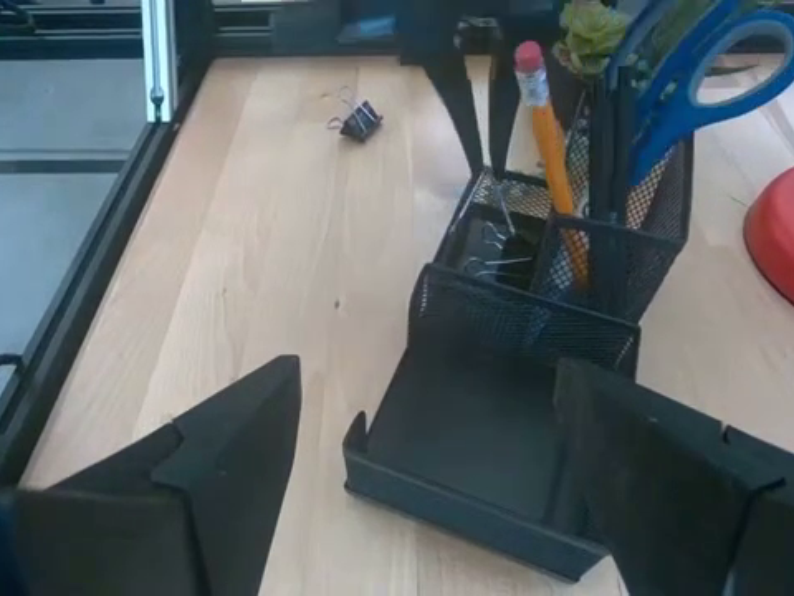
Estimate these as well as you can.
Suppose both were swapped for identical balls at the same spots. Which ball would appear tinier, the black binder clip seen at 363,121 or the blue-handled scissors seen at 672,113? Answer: the black binder clip
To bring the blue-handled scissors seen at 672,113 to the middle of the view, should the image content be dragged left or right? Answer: left
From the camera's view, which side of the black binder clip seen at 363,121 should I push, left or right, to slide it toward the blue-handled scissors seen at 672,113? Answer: left
